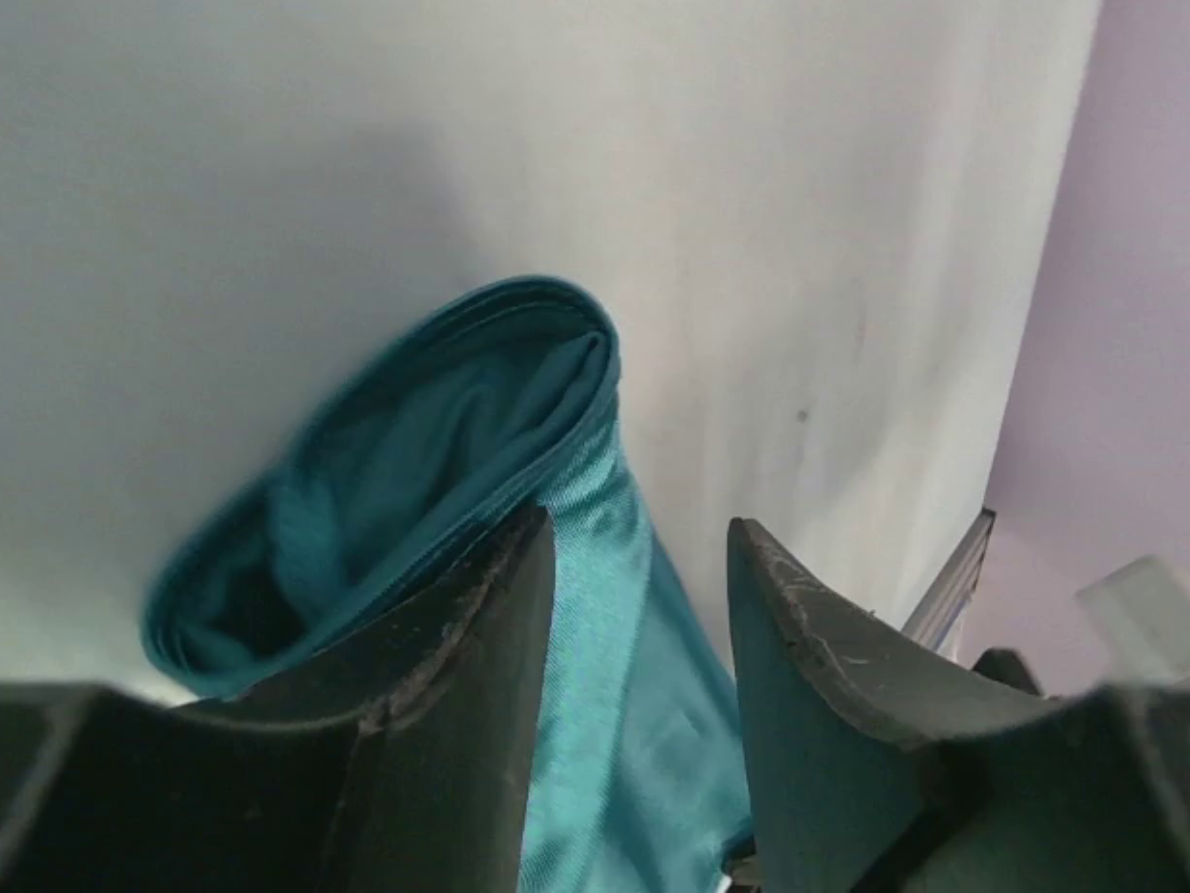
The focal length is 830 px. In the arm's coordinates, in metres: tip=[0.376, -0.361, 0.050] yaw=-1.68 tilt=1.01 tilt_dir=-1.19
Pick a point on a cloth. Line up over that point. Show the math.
Cloth: at (394, 450)
Going straight down, the gripper lands at: (567, 507)
Error right in the picture ~ -0.025 m
Error up in the picture ~ 0.018 m
Picture right, in the arm's axes = (cos(yaw), sin(yaw)) = (cos(-1.68), sin(-1.68)) = (-0.109, -0.994)
Picture up, in the arm's axes = (-sin(yaw), cos(yaw)) = (0.994, -0.109)
Move = error right * picture right + error up * picture up = -0.025 * (-0.109, -0.994) + 0.018 * (0.994, -0.109) = (0.021, 0.023) m
Target = tip + move = (0.376, -0.361) + (0.021, 0.023) = (0.397, -0.338) m
Length of the move = sqrt(0.021**2 + 0.023**2) = 0.031 m
Lined up before the move (within 0.02 m)? 0.031 >= 0.02, so no
